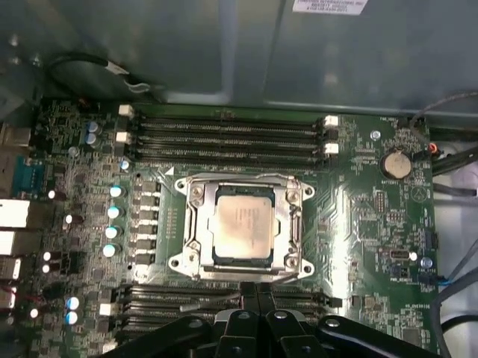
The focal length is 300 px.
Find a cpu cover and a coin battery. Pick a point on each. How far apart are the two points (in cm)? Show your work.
Cpu cover: pixel (293, 224), depth ≈ 21.0 cm
Coin battery: pixel (393, 165), depth ≈ 21.9 cm
Gap in the image plane ≈ 8.7 cm
Depth gap = 21.9 - 21.0 = 0.9 cm
Distance = √(gap in the image plane² + depth gap²) = √(8.7² + 0.9²) = 8.7 cm
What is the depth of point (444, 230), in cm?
23.2
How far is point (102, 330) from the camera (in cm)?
18.5
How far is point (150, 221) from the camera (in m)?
0.213
